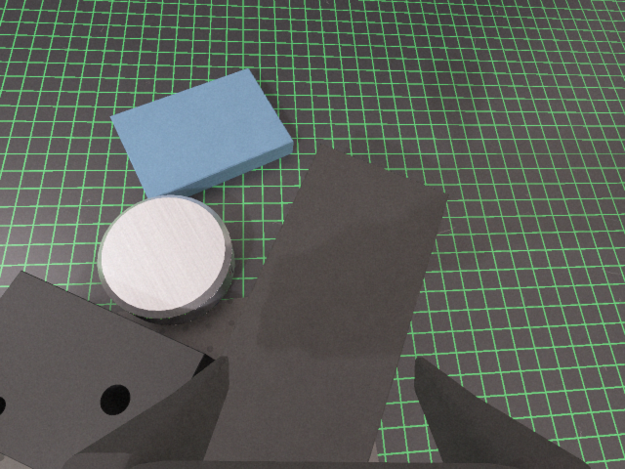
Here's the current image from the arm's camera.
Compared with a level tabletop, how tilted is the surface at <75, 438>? 0°
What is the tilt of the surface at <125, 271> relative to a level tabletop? 0°
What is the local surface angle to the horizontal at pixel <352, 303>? 0°
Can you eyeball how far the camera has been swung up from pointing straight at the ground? 22°
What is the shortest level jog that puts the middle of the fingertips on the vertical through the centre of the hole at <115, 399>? 10cm
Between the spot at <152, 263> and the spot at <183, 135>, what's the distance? 11cm
